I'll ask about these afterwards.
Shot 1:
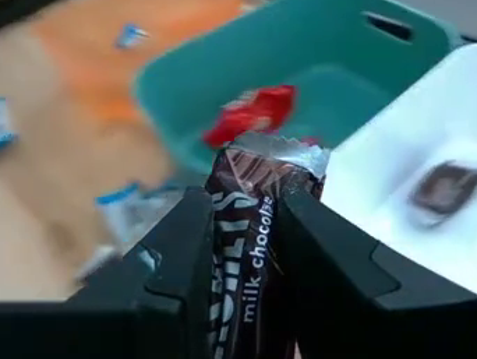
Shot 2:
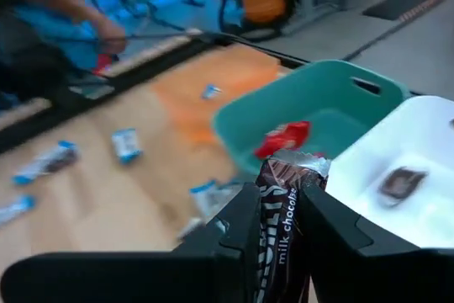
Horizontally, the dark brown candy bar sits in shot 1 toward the right.
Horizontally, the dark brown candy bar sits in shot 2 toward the right.
